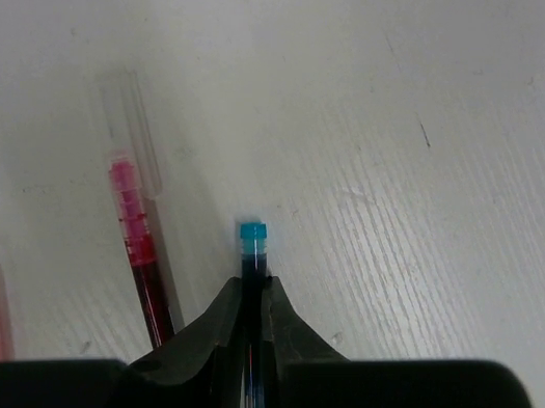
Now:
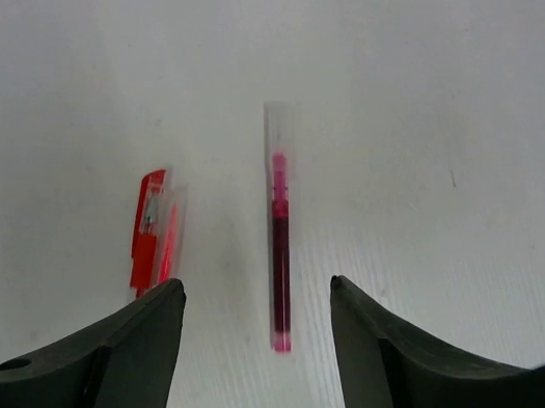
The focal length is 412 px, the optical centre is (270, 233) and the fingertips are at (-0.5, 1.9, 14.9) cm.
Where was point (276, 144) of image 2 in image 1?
[112, 147]
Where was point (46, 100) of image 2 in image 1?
out of view
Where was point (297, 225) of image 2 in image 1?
[178, 268]
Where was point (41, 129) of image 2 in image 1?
out of view
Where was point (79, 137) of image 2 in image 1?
out of view
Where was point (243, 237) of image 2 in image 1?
[97, 305]
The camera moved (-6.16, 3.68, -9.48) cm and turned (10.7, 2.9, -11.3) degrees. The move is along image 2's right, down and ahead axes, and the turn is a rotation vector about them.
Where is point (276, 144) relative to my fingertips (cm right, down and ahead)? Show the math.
Same point in image 1: (112, 147)
Lens distortion: small
Corrected for the turn = (112, 147) rotated by (-10.7, -2.9, 11.3) degrees = (105, 193)
Parallax in x = 105 - 276 = -171 px
Pixels from centre = 105 - 270 = -165 px
Depth = (focal length * move right - pixels from centre * move ahead) / parallax = (412 * (-6.16) - (-165) * (-9.48)) / (-171) = (-2537.92 - 1564.2) / (-171) = -4102.12 / (-171) = 24.0 cm
Right of the camera = (x - centre x) * depth / focal length = (276 - 270) * 24.0 / 412 = 0.3 cm
Down from the camera = (y - centre y) * depth / focal length = (144 - 233) * 24.0 / 412 = -5.2 cm
Offset = (right, down, depth) - fingertips = (0.3, -5.2, 24.0) - (-0.5, 1.9, 14.9) = (0.8, -7.1, 9.1) cm
Between the fingers? no
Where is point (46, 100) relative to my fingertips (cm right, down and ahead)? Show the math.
Same point in image 1: out of view, so can't triangulate
Depth: about 22.8 cm
Right of the camera: about -12.6 cm
Down from the camera: about -7.5 cm
Offset = (right, down, depth) - fingertips = (-12.6, -7.5, 22.8) - (-0.5, 1.9, 14.9) = (-12.1, -9.4, 7.9) cm
Between the fingers? no
